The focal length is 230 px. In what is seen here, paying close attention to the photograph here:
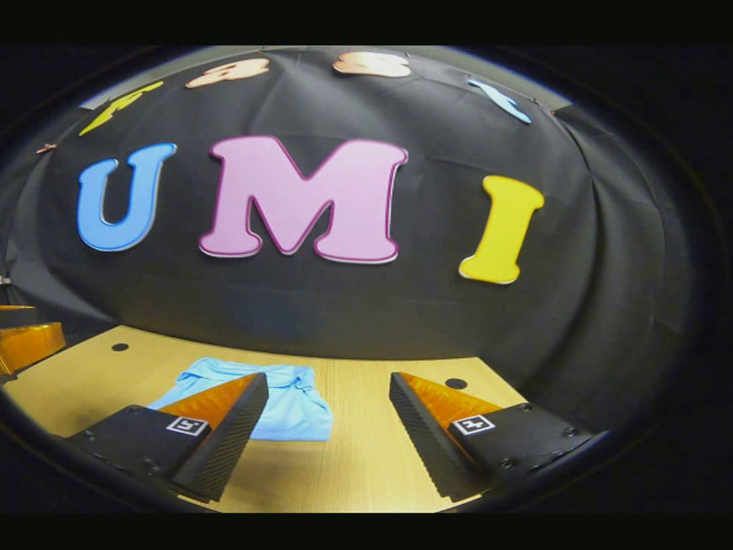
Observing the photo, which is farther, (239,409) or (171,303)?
(171,303)

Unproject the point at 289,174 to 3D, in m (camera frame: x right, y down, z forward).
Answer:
(-0.119, -0.196, 0.338)

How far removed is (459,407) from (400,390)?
0.04 meters

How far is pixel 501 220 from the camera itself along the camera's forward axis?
434 mm

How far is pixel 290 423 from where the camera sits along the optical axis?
0.30m

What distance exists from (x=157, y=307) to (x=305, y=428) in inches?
18.99

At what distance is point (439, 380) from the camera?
501 mm

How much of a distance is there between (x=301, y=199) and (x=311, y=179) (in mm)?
44

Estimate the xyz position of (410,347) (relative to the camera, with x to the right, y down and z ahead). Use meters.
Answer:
(0.116, 0.203, 0.549)

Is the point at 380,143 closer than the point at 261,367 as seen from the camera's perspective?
Yes

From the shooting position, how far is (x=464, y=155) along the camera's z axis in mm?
371

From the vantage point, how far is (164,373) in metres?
0.31

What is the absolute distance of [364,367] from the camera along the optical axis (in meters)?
0.54

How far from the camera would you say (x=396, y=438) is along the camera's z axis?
298 mm

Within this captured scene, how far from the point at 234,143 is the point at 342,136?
0.627 feet

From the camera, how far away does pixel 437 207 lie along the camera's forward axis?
407 millimetres

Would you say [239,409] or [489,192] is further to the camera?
[489,192]
